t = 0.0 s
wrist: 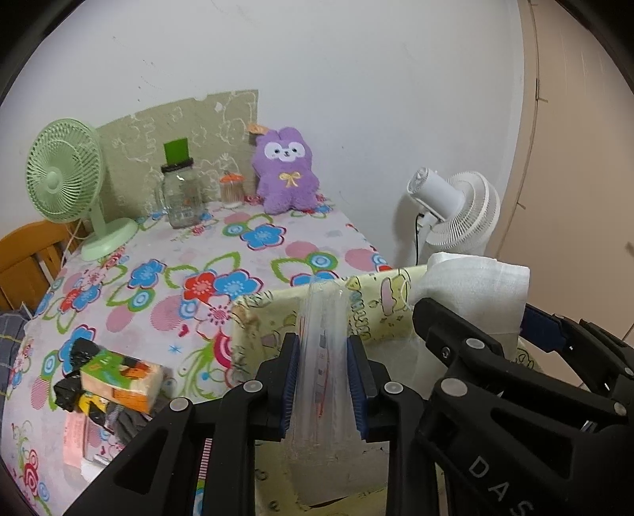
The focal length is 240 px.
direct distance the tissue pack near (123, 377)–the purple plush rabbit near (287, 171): 465 mm
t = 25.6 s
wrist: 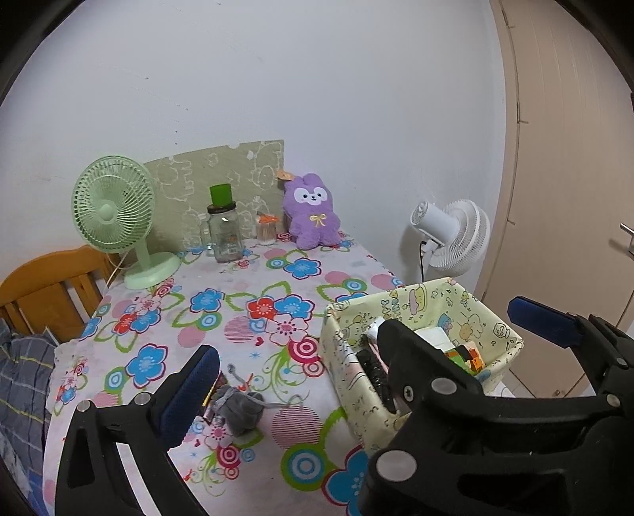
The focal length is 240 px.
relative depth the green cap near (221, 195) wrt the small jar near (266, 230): -131 mm
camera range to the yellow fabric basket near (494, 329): 237 mm
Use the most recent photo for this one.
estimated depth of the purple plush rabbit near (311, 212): 610 mm
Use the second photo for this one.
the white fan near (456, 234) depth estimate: 716 mm
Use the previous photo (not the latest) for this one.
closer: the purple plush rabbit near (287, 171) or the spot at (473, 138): The purple plush rabbit near (287, 171)
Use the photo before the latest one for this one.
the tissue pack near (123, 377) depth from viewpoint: 142 mm
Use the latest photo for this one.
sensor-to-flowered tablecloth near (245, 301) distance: 439 mm
